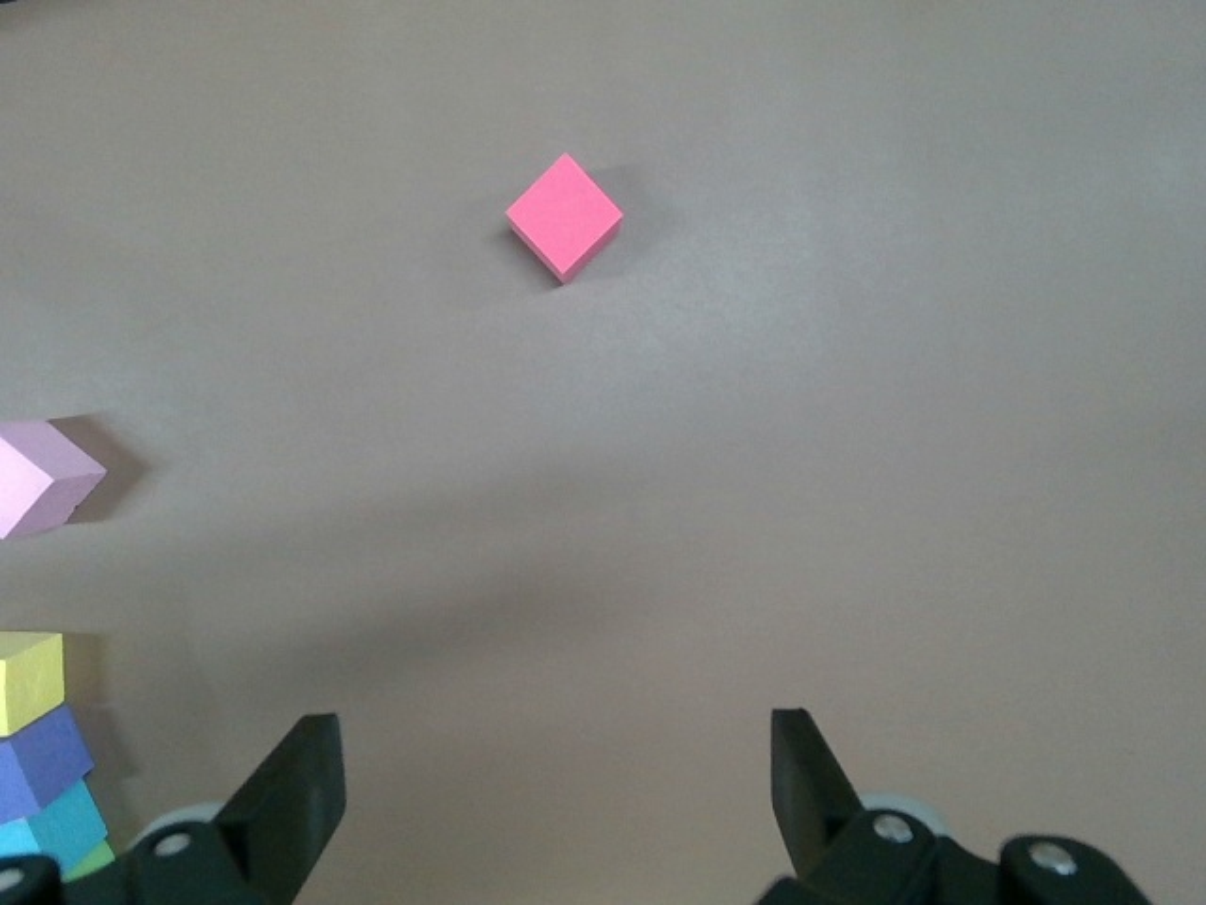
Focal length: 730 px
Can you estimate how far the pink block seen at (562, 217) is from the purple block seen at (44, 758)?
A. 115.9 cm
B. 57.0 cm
B
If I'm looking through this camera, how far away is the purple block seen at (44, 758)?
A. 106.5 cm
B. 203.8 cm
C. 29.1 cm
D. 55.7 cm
D
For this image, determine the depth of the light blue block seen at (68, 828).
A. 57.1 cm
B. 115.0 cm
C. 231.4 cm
A
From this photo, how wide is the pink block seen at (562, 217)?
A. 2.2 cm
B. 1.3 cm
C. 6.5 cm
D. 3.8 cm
C
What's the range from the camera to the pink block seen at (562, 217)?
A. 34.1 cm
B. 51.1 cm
B
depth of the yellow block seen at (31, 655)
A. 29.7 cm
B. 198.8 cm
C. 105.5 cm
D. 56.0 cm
D
